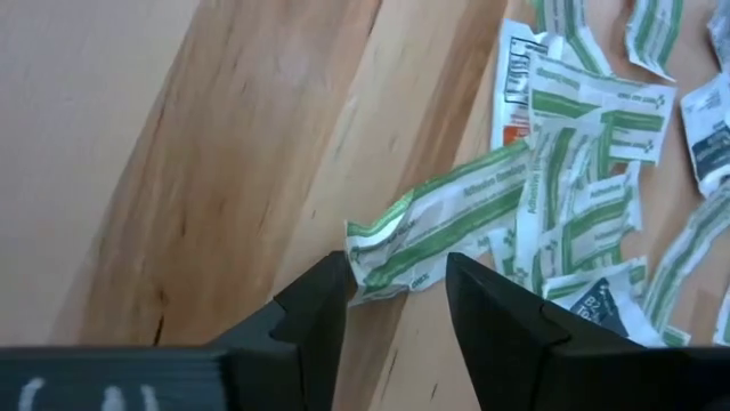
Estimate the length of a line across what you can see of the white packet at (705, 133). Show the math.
True span ≈ 5.8 cm
Opposite edges: (705, 85), (705, 196)
Span in pixels = 196 - 85 = 111 px
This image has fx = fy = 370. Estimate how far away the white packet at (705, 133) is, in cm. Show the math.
Distance = focal length × true span / span in pixels = 370 × 5.8 / 111 = 19.3 cm
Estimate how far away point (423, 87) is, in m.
0.117
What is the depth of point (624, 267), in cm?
16.3
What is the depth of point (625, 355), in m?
0.044
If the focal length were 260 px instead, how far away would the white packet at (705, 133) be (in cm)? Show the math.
Distance = focal length × true span / span in pixels = 260 × 5.8 / 111 = 13.6 cm
